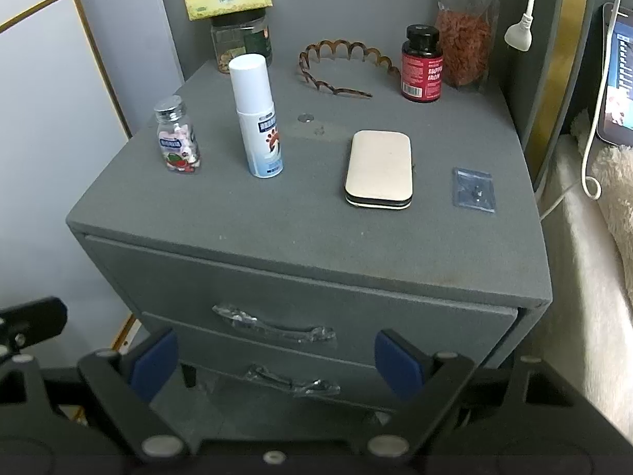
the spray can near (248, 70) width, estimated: 3.2 centimeters.
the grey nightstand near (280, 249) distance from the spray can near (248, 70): 14.8 centimeters.
